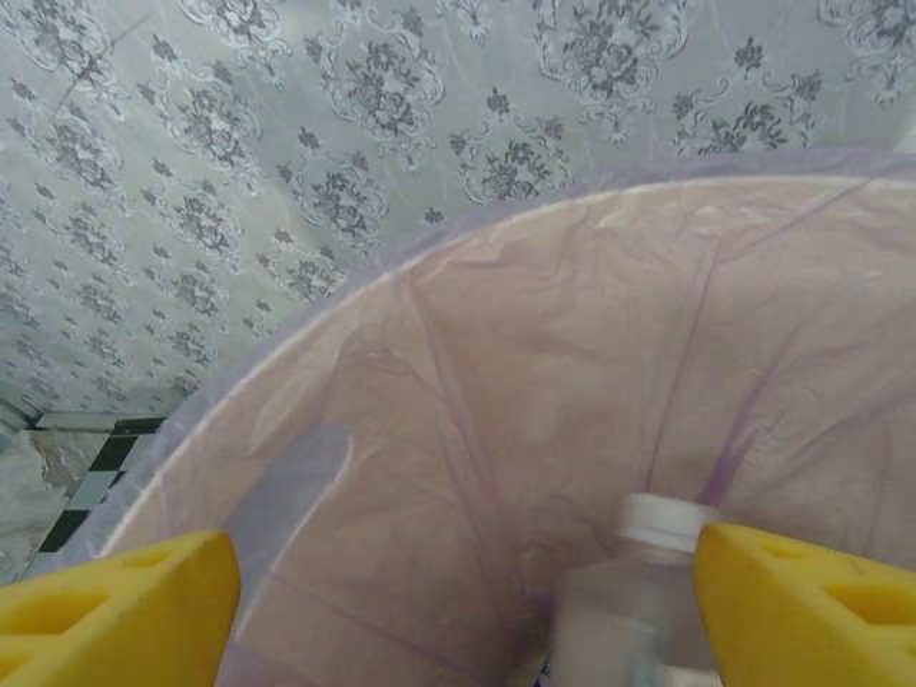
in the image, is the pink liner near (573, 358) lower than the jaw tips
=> no
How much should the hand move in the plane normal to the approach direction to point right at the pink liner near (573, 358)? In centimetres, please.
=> right: 4 / down: 2
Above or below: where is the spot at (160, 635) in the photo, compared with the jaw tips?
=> below
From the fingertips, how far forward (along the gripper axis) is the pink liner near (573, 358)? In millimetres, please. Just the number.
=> 118
